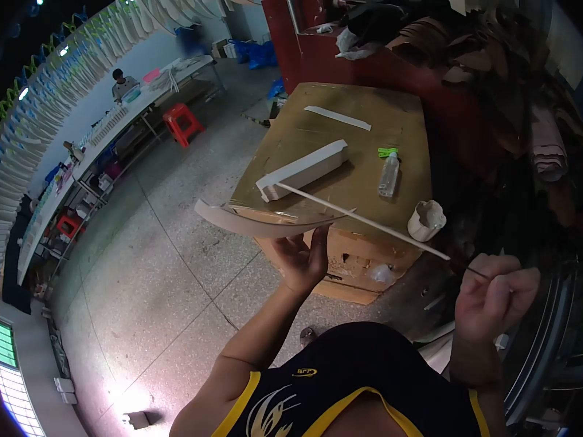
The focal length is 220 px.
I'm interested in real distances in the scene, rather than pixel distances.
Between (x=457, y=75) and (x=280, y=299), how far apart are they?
0.711 meters

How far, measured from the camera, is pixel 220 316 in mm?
1354

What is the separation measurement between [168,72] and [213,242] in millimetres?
2147

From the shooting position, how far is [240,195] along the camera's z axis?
1.857ft

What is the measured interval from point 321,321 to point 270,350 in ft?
3.261

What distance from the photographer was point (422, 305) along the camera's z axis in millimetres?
1037

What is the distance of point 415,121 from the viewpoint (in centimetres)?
60.6

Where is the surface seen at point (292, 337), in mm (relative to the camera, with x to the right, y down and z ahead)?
(5, 722, 1224)

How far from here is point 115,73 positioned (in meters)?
1.869

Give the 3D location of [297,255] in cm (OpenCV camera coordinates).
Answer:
(0.8, 5.1, 30.9)

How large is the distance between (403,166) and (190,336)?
5.255 feet

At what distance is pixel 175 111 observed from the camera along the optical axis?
2.013 metres

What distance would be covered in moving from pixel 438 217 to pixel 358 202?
191mm

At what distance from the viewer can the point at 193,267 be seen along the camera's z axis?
156.4 centimetres

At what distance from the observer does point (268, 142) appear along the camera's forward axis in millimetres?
650

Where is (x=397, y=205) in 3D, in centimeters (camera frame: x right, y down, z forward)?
(24.9, -3.1, 48.5)

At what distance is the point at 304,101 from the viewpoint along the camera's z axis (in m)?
0.727

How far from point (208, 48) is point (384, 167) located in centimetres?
501.6
